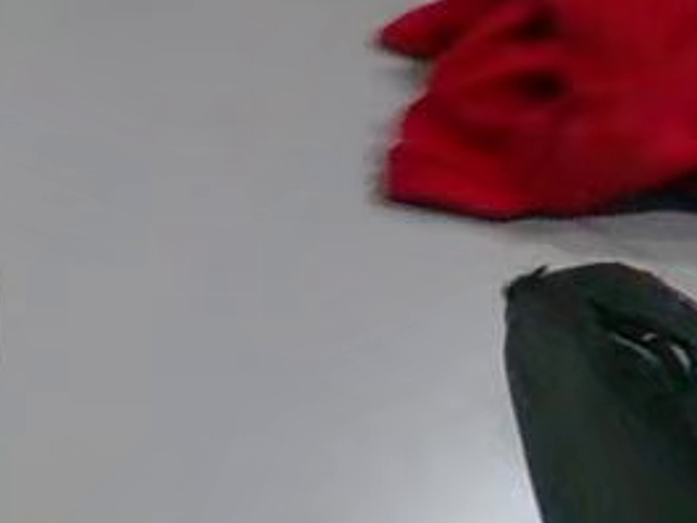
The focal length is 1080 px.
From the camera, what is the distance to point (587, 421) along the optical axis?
0.088 metres

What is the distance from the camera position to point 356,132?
0.475m

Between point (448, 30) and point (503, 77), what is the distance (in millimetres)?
111

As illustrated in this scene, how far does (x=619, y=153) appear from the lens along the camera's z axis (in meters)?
0.423

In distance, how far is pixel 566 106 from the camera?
435 millimetres

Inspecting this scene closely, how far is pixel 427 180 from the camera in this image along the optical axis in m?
0.423

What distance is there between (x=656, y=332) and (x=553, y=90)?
0.375 metres

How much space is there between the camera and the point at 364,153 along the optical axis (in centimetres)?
45.6

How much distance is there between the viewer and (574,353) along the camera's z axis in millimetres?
90

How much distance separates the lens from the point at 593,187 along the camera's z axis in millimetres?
424

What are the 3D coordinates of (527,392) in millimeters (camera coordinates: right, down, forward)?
(16, 12, 103)

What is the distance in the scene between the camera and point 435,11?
557mm

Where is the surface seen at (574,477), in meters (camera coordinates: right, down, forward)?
(0.018, 0.018, 0.092)

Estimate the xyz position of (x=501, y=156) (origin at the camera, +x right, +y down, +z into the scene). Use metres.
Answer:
(0.058, -0.041, 0.434)
